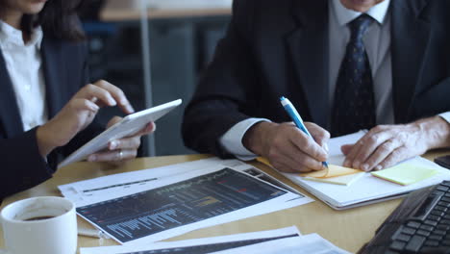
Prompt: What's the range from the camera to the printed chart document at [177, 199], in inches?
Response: 44.8 inches.

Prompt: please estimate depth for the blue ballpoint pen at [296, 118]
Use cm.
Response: 121.2 centimeters.

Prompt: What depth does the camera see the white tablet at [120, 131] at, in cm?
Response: 125.4 centimeters.

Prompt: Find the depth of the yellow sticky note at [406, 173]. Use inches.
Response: 46.4 inches.

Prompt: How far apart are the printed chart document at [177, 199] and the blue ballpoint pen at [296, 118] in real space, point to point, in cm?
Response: 22.1 centimeters.

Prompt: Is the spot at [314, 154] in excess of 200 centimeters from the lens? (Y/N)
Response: N.

